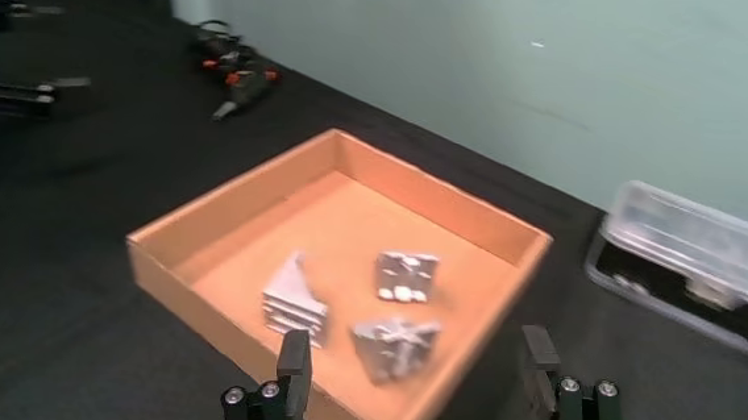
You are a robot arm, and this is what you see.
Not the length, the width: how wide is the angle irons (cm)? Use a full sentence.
To grasp the angle irons, the gripper must open about 3.8 cm.

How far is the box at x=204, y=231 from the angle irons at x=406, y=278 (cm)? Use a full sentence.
The box and the angle irons sit about 14.3 cm from each other.

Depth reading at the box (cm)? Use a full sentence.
From the lens, the box is about 36.0 cm away.

